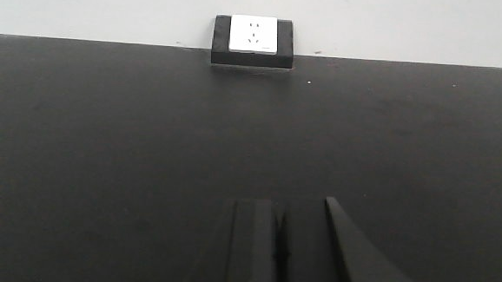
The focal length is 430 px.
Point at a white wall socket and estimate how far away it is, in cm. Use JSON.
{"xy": [254, 34], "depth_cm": 78.7}
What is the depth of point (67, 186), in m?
0.412
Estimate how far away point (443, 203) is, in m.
0.438
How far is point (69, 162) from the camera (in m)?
0.449
